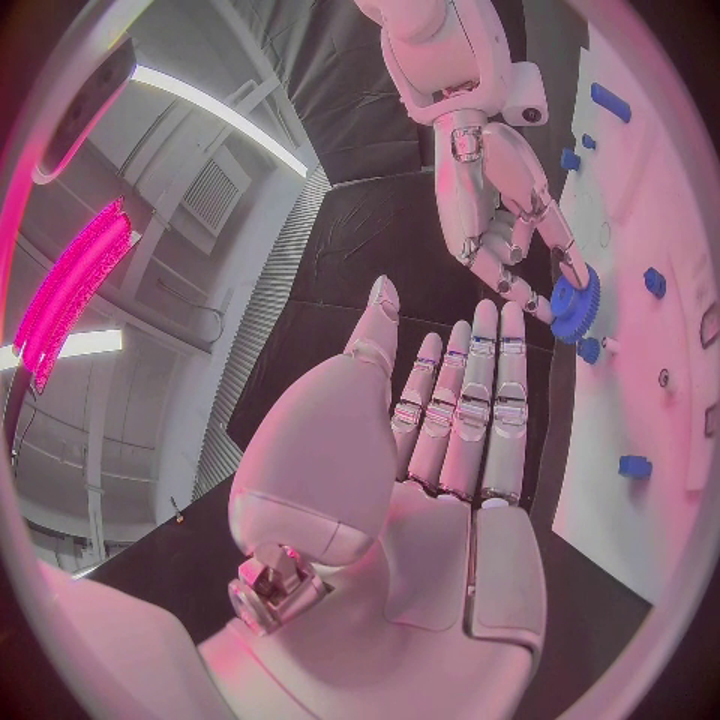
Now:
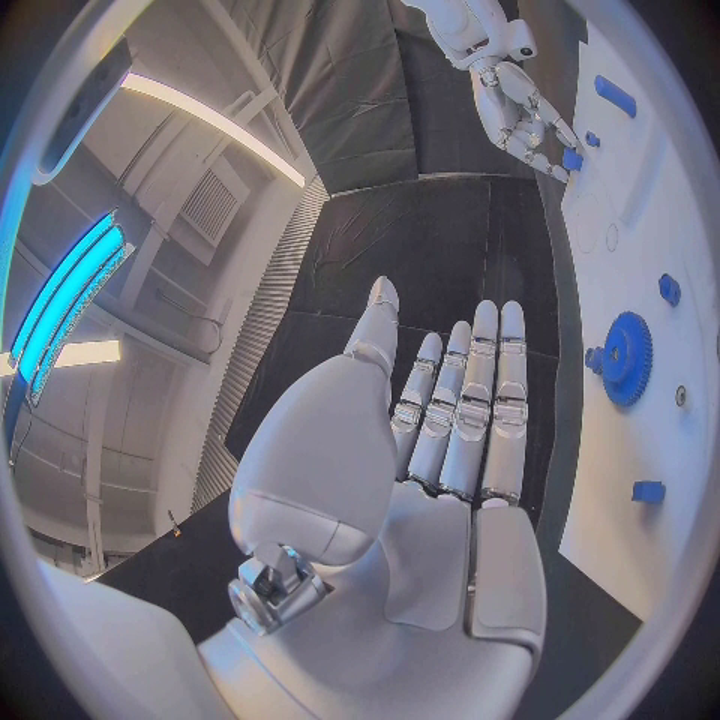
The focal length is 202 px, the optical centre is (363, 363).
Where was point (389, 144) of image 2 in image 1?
[392, 136]
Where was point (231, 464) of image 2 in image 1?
[233, 452]
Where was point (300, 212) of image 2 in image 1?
[302, 201]
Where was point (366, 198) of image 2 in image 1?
[369, 190]
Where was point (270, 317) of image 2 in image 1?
[272, 306]
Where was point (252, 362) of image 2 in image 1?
[254, 351]
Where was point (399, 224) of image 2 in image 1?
[401, 216]
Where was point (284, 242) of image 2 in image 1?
[285, 231]
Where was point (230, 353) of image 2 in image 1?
[231, 342]
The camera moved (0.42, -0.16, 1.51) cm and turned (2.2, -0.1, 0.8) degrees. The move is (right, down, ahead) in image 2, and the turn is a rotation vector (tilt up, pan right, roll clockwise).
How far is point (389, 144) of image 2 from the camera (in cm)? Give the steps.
In image 1: (392, 136)
Lens distortion: too large to triangulate
Estimated depth ≈ 95.6 cm
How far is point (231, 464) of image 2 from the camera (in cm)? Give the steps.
In image 1: (233, 452)
Lens distortion: too large to triangulate
Estimated depth ≈ 105.3 cm
